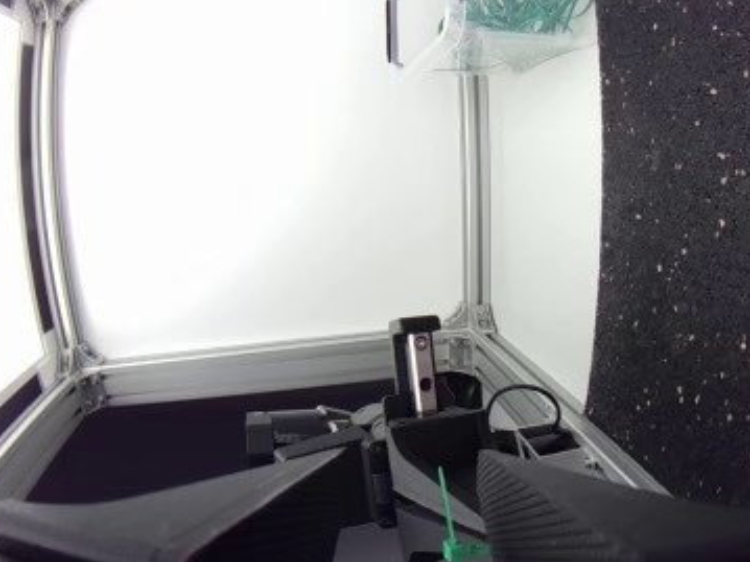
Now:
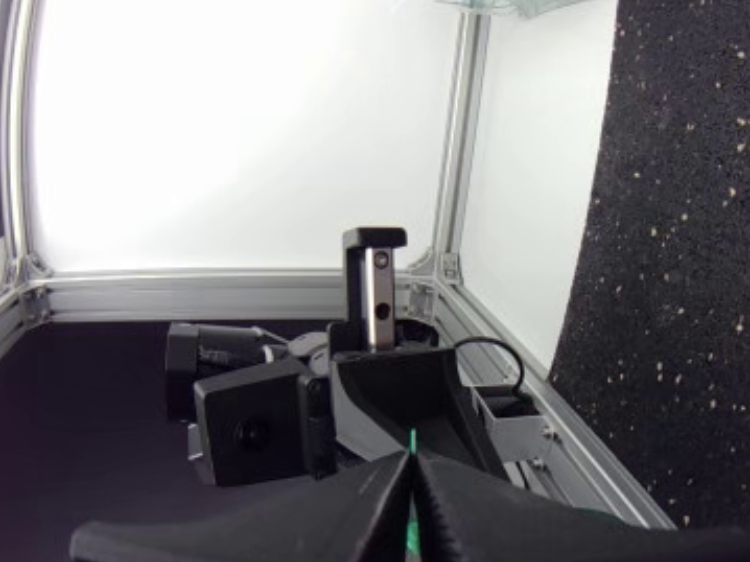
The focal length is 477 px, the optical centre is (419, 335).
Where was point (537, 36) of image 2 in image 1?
[533, 90]
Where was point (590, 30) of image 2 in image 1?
[580, 76]
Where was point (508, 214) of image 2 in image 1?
[530, 262]
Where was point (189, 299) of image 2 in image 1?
[241, 375]
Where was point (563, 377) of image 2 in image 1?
[597, 410]
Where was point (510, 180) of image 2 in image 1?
[528, 230]
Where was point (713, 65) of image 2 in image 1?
[690, 105]
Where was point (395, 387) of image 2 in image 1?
[440, 443]
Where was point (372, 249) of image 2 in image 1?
[413, 335]
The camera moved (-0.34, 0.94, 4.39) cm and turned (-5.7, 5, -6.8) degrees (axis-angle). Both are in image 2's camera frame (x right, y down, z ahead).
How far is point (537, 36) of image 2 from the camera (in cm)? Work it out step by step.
Match in image 1: (533, 90)
Lens distortion: too large to triangulate
Estimated depth ≈ 50.1 cm
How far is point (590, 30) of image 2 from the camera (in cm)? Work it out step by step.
Match in image 1: (580, 76)
Lens distortion: too large to triangulate
Estimated depth ≈ 40.1 cm
